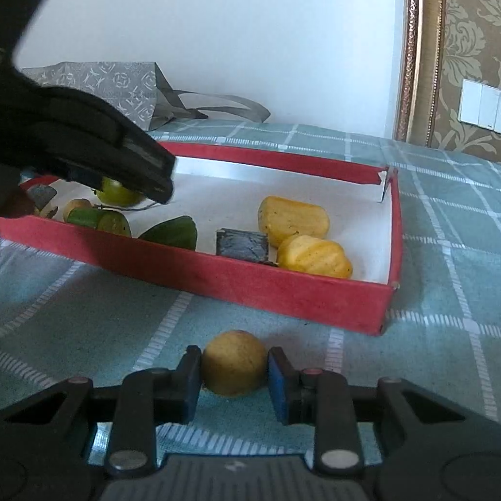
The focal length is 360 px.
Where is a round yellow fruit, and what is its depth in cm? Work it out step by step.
Position in the image: (234, 369)
Edges: (231, 397), (236, 330)
Span in the image = sqrt((236 - 231)^2 + (397 - 330)^2) = 67 px
Real span: about 2.6 cm
Depth = focal length * real span / span in the image = 360 * 2.6 / 67 = 14.0 cm
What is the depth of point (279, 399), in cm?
10.2
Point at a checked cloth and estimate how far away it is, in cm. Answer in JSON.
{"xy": [487, 349], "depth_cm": 17.6}
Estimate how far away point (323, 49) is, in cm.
66.8
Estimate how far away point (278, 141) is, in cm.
50.1
